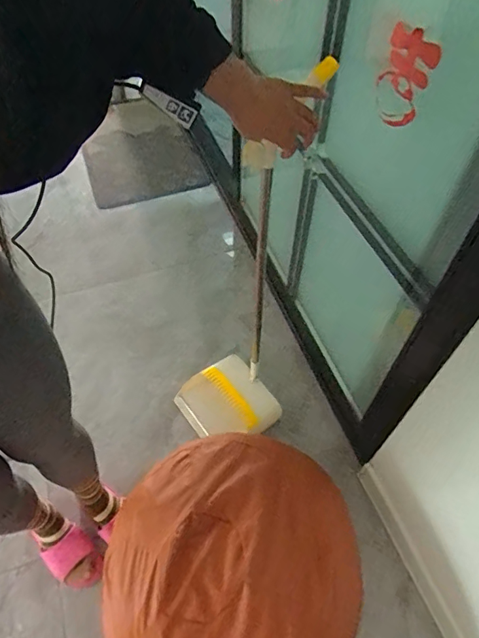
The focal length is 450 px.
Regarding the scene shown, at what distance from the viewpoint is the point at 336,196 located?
3.117 ft

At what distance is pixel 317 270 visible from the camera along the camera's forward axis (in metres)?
1.22

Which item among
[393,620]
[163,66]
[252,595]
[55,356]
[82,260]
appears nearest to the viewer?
[163,66]

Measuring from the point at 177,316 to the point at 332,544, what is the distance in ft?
2.85

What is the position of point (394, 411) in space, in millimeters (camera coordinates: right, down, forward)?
(366, 218, 1049)

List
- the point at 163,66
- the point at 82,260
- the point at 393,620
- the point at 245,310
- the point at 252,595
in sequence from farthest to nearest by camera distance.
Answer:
the point at 82,260
the point at 245,310
the point at 393,620
the point at 252,595
the point at 163,66

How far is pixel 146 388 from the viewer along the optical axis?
1.30m

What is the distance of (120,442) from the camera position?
1.20m

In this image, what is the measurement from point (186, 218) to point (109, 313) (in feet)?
1.60

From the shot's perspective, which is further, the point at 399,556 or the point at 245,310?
the point at 245,310

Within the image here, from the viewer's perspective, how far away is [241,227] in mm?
1668

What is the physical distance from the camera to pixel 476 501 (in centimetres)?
85.3

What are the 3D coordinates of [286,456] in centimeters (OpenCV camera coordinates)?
(9.9, 28.8, 93.1)

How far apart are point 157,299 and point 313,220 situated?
0.66 meters

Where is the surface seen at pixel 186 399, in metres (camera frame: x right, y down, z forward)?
(-0.151, 0.226, 1.257)

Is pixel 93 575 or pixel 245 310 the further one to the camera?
pixel 245 310

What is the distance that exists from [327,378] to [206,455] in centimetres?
48.9

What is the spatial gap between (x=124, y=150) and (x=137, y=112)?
0.18 m

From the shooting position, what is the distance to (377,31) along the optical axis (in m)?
0.72

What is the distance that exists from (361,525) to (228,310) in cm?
72.6

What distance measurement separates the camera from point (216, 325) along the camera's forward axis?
1429mm

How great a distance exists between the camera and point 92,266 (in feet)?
5.28

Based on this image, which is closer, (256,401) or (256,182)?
(256,401)
